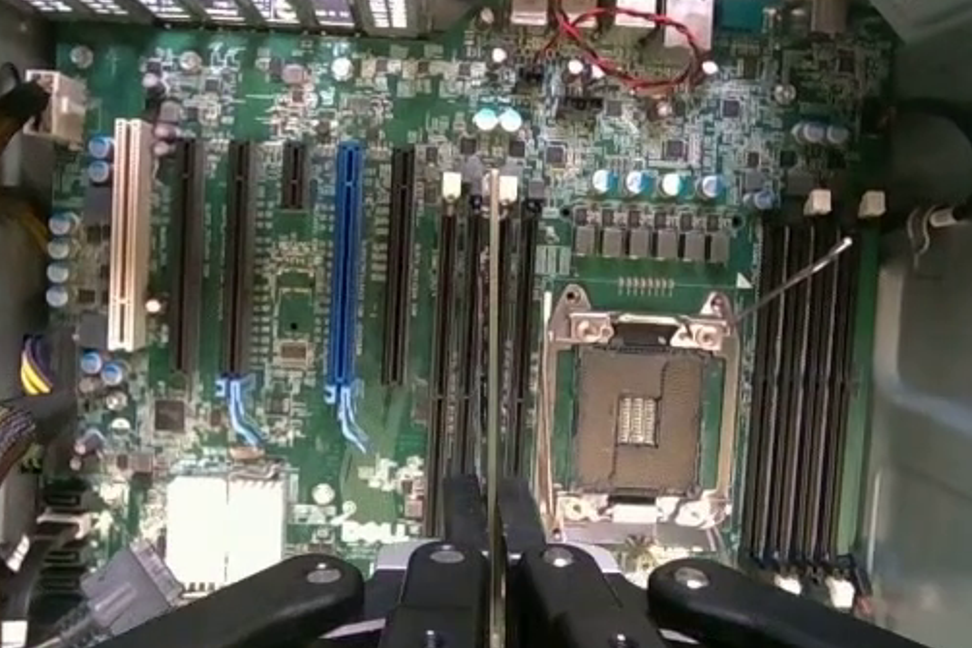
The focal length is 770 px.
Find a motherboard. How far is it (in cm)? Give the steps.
Location: (361, 271)
Endpoints: (51, 308), (873, 279)
Apparent size = sqrt((873 - 51)^2 + (308 - 279)^2) = 823 px
True size: about 31.8 cm
Distance = focal length * true size / apparent size = 770 * 31.8 / 823 = 29.8 cm
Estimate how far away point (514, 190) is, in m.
0.274
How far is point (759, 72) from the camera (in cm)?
29.1
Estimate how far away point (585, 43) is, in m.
0.288
